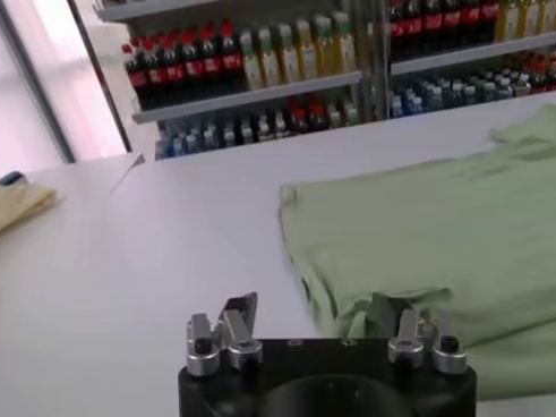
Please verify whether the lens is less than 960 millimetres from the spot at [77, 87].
No

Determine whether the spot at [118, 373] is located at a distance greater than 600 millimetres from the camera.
No

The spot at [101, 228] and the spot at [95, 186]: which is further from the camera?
The spot at [95, 186] is deeper.

